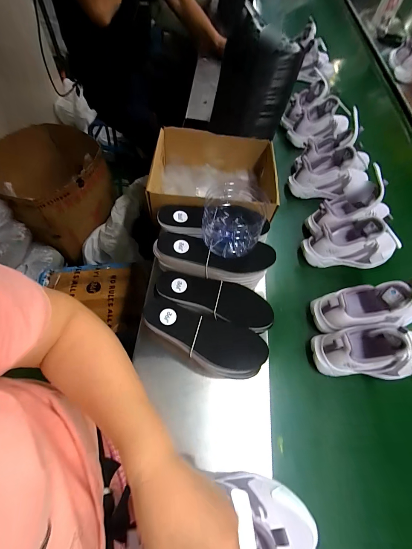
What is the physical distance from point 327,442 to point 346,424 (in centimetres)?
4.8

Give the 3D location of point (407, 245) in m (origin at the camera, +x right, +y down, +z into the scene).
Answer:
(0.647, -0.094, 0.823)

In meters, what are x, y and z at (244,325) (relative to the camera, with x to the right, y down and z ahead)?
(0.064, 0.086, 0.431)

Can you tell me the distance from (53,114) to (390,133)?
174.5 cm

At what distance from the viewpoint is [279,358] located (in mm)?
502

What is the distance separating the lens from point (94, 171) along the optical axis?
3.485 ft

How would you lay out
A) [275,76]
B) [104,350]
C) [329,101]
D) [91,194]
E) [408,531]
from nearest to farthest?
[104,350]
[408,531]
[275,76]
[329,101]
[91,194]

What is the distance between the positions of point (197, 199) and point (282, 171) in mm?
423

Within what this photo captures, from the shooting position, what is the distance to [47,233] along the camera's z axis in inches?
43.26

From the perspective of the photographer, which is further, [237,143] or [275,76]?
[237,143]

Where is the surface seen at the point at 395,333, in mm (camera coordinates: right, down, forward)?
(306, 96, 414)

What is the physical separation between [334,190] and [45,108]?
162.3 centimetres

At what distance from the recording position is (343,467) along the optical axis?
0.411 metres

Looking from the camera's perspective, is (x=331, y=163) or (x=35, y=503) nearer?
(x=35, y=503)

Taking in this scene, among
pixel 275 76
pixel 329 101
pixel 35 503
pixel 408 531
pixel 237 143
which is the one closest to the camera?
pixel 35 503

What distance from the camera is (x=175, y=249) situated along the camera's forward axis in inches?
17.86

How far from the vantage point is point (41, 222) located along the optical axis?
104.7 cm

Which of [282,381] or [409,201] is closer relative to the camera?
[282,381]

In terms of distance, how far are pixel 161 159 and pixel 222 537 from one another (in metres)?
0.641

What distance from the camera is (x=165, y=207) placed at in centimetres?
50.3

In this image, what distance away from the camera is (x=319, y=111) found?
0.772m

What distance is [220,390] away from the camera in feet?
1.395

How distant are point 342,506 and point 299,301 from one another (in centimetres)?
33.7
